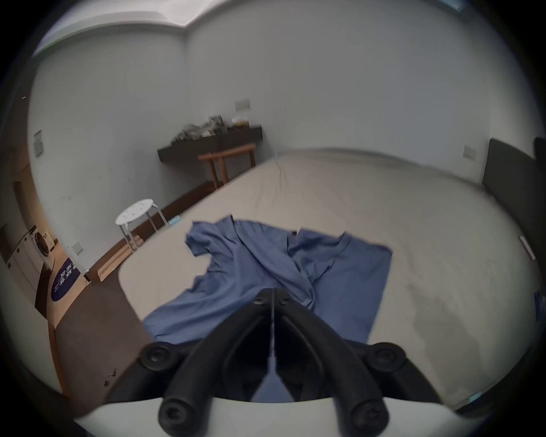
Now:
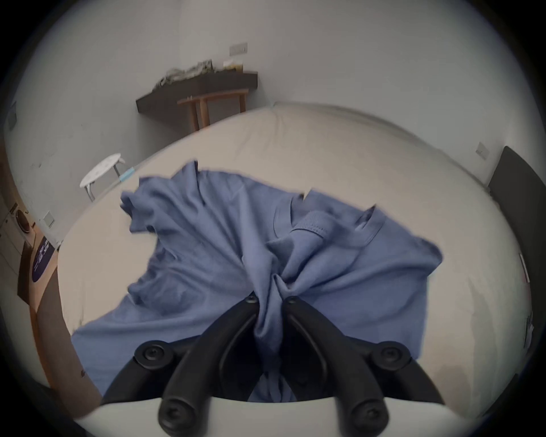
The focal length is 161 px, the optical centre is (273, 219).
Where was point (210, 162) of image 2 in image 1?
[239, 214]
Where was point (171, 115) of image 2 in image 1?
[189, 164]
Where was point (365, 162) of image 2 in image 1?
[345, 201]
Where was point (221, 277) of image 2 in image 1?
[257, 271]
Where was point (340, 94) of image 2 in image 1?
[332, 135]
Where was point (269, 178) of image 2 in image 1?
[277, 223]
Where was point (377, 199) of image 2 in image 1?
[347, 227]
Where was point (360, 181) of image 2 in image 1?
[337, 217]
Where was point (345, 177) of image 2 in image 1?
[327, 215]
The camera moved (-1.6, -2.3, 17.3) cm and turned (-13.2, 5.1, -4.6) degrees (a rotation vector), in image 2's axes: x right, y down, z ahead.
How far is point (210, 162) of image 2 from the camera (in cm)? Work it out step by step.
Same point in image 1: (239, 214)
Lens distortion: too large to triangulate
Depth by eye: about 30.7 cm
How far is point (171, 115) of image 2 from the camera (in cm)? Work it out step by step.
Same point in image 1: (189, 164)
Lens distortion: too large to triangulate
Depth by eye: about 124.6 cm
